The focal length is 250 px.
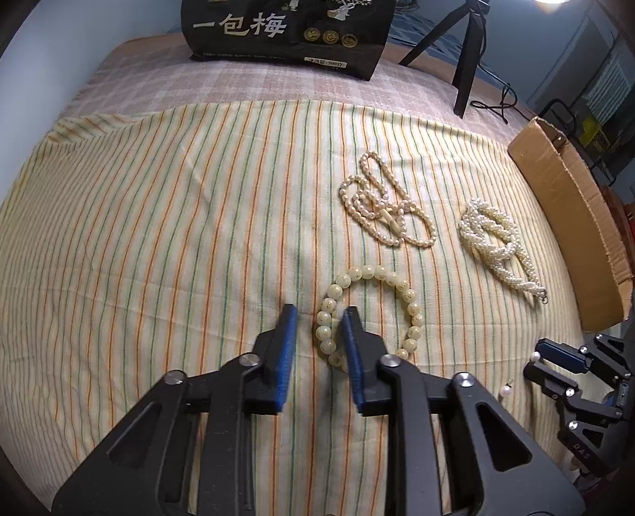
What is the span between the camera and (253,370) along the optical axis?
0.233ft

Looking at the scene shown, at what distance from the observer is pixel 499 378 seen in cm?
12.0

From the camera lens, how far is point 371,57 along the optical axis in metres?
0.198

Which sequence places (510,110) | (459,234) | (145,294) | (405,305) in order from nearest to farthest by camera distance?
(145,294)
(405,305)
(459,234)
(510,110)

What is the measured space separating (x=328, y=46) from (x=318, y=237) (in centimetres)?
21.3

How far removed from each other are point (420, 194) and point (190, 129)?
17.6 centimetres

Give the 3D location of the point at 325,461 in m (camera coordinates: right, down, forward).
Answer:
(0.004, 0.102, 0.094)

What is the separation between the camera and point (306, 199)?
0.145 meters

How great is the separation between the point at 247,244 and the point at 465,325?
13.8cm

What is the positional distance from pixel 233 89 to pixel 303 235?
164 mm

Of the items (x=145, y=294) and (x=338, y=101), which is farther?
(x=338, y=101)

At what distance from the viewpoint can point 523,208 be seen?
0.607 ft

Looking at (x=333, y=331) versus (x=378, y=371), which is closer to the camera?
(x=378, y=371)

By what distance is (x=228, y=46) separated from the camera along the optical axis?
188mm

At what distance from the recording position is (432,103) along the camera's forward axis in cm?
23.0

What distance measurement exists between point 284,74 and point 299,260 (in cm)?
20.2

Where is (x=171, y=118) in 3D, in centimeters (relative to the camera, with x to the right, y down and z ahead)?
(-11.7, -11.0, 15.0)

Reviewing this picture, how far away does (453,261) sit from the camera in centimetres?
14.6

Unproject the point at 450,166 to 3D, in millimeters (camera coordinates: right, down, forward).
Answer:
(114, -77, 181)

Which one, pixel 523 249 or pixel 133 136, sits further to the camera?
pixel 523 249

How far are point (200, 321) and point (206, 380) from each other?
4.8 centimetres

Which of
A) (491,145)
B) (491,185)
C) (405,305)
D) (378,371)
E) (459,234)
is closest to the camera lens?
(378,371)

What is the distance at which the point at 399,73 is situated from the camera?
0.825 feet
